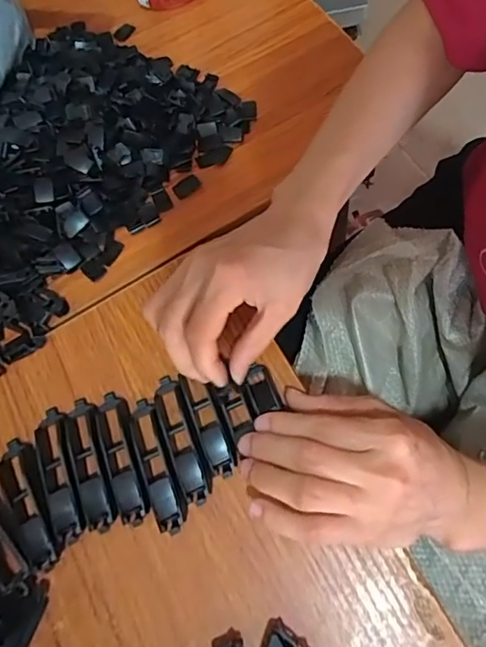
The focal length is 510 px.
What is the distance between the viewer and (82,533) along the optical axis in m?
0.332

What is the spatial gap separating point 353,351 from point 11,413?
27.8 cm

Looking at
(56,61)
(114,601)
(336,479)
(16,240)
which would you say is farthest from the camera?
(56,61)

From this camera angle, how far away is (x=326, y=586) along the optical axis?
0.321 m

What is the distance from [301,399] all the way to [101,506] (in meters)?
0.130

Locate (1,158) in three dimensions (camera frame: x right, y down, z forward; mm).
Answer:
(-178, -125, 379)

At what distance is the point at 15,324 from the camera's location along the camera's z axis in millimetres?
380

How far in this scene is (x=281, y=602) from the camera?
0.322 meters

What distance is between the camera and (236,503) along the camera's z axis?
334 millimetres

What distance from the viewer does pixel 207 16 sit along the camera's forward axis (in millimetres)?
441

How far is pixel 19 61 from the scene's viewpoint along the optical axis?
435 millimetres

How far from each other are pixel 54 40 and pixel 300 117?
0.789 ft

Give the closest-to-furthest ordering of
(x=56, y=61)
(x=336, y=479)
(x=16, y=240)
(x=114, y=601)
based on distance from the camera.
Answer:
(x=336, y=479)
(x=114, y=601)
(x=16, y=240)
(x=56, y=61)

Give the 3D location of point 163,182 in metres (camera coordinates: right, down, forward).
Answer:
(-0.063, -0.114, 0.398)

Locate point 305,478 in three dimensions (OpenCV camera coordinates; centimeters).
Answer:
(3.4, 7.6, 28.6)

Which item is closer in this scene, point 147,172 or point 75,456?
point 75,456

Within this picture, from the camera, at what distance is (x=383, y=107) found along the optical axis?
32.0cm

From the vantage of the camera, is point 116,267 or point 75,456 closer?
point 75,456

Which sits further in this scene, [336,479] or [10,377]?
[10,377]

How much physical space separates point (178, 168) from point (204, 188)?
28 mm

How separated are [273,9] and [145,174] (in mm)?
210

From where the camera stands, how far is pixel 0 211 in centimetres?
37.7

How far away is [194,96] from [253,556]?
0.332 m
